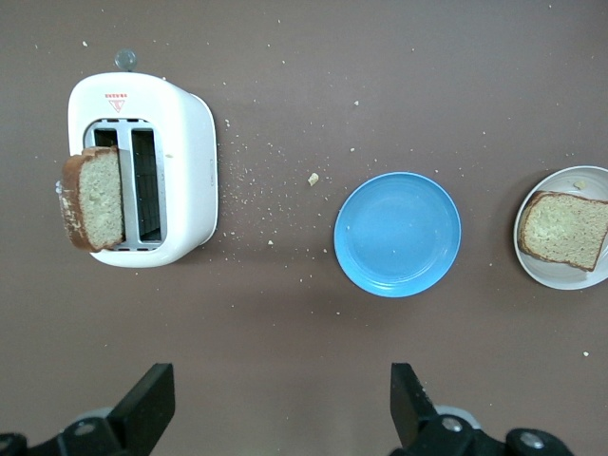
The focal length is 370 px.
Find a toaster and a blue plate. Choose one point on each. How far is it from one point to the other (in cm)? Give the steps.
Toaster: pixel (159, 123), depth ≈ 40.4 cm
Blue plate: pixel (397, 223), depth ≈ 58.5 cm
Gap in the image plane ≈ 32.5 cm
Depth gap = 58.5 − 40.4 = 18.1 cm
Total distance = √(gap in the image plane² + depth gap²) = √(32.5² + 18.1²) = 37.2 cm
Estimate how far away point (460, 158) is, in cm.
57.4
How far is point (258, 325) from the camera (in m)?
0.621
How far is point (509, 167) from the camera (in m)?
0.577
